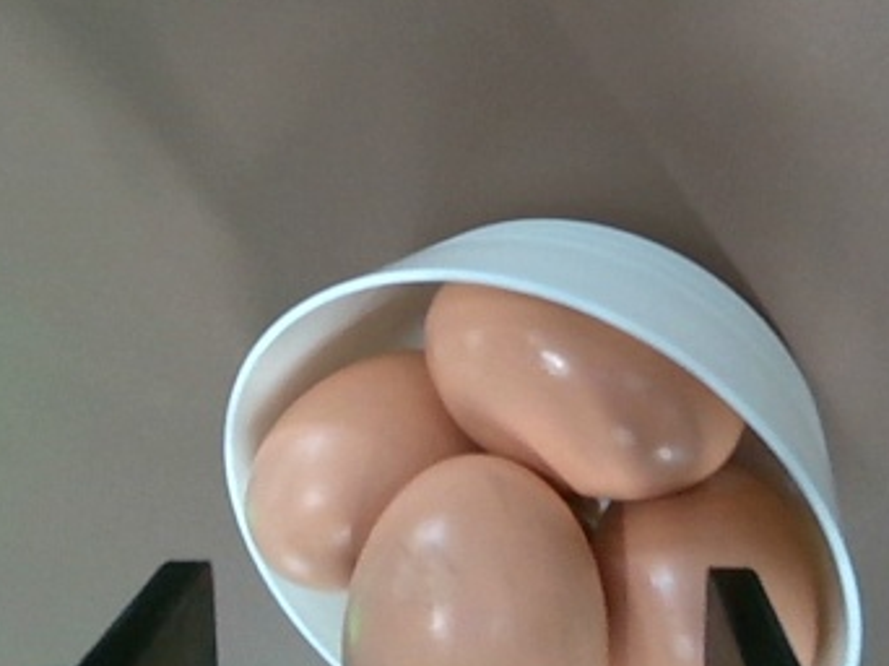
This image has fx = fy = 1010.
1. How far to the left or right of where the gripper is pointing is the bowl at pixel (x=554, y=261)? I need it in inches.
It's 0.6in right.
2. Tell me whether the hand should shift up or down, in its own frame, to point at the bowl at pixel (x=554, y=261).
Move the gripper up.
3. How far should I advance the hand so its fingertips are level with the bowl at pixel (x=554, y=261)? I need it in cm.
Approx. 1.1cm.
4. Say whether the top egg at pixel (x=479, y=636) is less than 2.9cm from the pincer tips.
Yes
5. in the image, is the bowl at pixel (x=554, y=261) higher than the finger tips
Yes.
